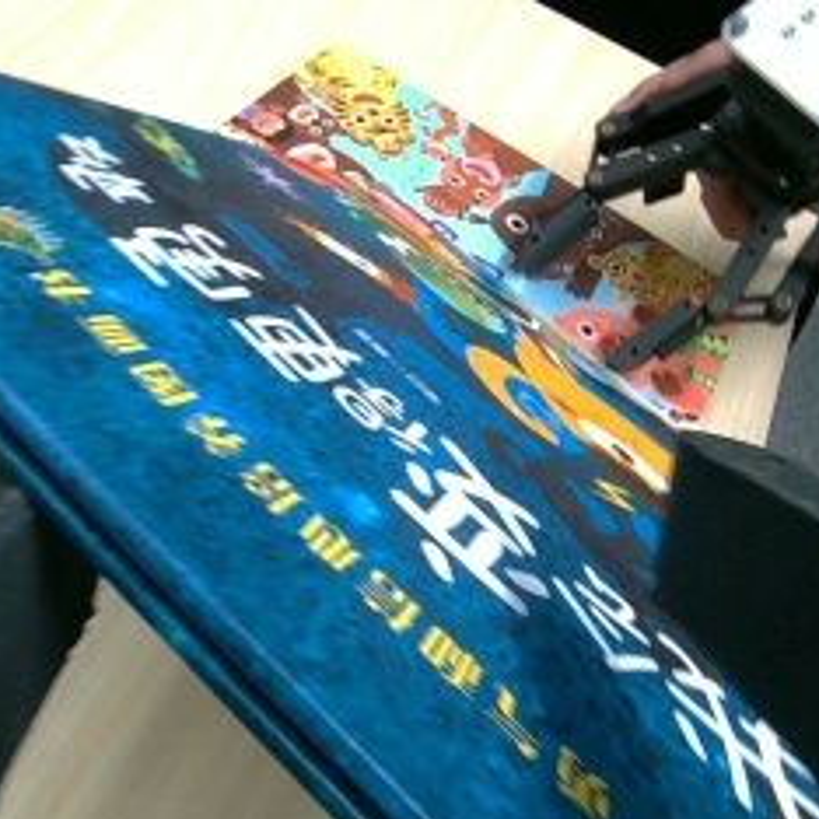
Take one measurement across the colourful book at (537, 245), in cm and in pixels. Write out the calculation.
Physical size ~ 25.6 cm
Endpoints: (286, 78), (723, 369)
Apparent size = sqrt((723 - 286)**2 + (369 - 78)**2) = 525 px
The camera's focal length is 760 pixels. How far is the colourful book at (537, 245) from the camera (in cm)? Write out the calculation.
Depth = focal length * physical size / apparent size = 760 * 25.6 / 525 = 37.1 cm
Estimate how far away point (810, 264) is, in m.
0.289
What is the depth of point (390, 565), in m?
0.089
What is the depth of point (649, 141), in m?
0.323
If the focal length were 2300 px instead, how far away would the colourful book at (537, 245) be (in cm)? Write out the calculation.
Depth = focal length * physical size / apparent size = 2300 * 25.6 / 525 = 112.2 cm
